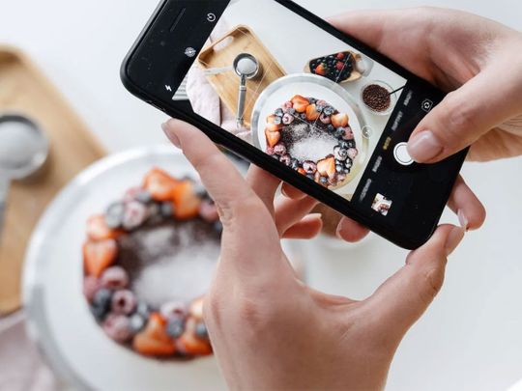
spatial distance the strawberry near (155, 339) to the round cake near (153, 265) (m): 0.078
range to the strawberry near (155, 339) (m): 0.878
